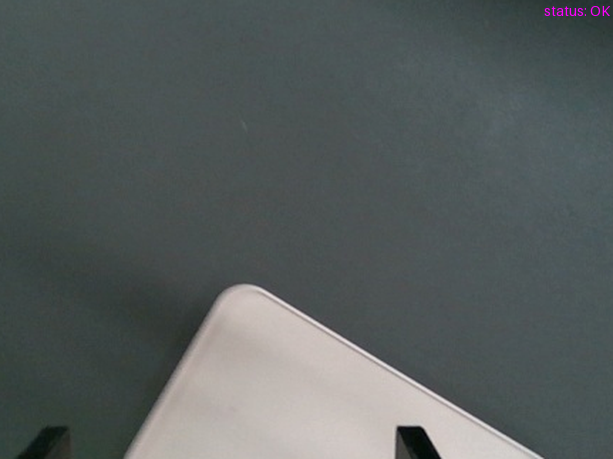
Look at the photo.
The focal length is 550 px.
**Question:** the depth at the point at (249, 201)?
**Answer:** 0.533 metres

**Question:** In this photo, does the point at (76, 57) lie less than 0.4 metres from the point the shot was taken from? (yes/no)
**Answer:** No

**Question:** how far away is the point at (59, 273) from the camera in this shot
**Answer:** 0.544 metres

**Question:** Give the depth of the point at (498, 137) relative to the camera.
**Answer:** 0.523 metres

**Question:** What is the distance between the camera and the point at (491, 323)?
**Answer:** 0.538 metres

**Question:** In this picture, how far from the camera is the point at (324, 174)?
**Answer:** 0.530 metres

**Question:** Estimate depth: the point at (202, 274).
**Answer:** 0.541 metres

